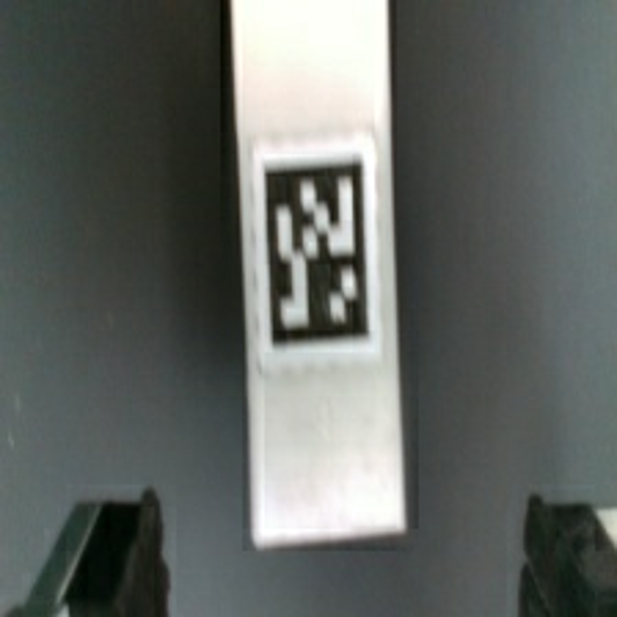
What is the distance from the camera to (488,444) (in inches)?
4.63

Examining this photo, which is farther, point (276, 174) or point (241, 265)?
point (241, 265)

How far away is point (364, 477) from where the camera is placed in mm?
87

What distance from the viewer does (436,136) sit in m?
0.116

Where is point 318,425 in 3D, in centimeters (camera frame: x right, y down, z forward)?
(0.1, 1.4, 8.7)

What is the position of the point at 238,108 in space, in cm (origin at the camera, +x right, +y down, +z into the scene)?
(-1.5, -2.2, 8.8)

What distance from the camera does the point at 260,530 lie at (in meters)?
0.087

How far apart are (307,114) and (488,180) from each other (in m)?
0.057

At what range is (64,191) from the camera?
116 millimetres

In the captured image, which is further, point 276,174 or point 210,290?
point 210,290

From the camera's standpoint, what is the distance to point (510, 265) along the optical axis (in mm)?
117

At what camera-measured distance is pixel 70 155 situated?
0.115 metres

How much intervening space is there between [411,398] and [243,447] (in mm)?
46

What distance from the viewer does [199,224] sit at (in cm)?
11.6

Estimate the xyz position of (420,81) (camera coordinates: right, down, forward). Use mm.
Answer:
(28, -33, 116)

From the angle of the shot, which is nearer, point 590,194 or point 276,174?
point 276,174

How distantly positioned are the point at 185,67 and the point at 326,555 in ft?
0.269

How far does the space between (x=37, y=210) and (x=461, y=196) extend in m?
0.113

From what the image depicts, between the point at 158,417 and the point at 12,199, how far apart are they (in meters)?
0.050

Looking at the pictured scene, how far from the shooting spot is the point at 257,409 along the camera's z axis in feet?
0.287
